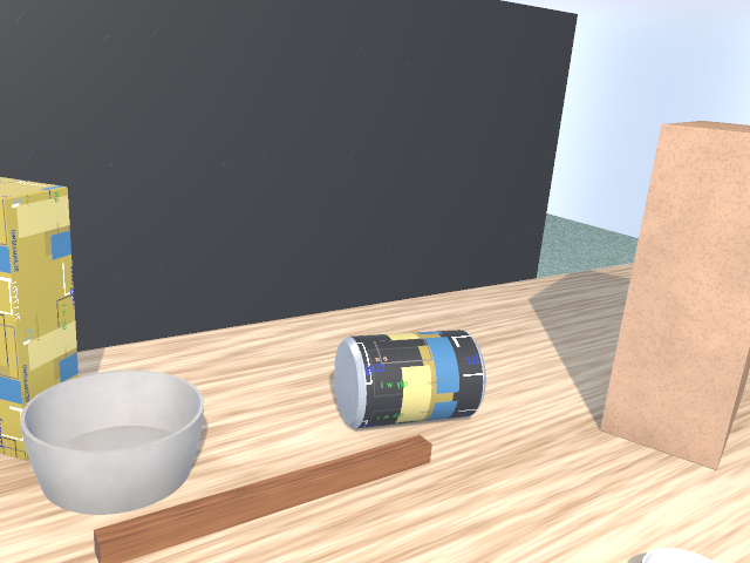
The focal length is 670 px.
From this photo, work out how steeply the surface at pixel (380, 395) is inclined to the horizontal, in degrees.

82

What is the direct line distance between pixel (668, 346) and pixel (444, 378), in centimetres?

17.8

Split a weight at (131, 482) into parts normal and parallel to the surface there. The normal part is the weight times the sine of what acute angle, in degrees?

11

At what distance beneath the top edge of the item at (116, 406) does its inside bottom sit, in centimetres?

4.2

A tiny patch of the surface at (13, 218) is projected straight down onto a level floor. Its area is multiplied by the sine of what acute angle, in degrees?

0

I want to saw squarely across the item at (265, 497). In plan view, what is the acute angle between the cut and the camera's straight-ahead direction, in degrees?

34

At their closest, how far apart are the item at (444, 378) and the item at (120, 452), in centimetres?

11.5

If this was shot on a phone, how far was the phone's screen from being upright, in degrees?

17

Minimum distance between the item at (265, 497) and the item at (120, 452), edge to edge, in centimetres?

2.4

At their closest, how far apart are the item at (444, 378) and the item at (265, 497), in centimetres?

2.2

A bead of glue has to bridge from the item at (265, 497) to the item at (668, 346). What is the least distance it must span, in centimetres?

16.6

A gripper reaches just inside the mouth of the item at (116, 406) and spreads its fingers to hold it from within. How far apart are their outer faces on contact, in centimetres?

11.0

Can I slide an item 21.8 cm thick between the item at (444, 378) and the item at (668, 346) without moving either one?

no

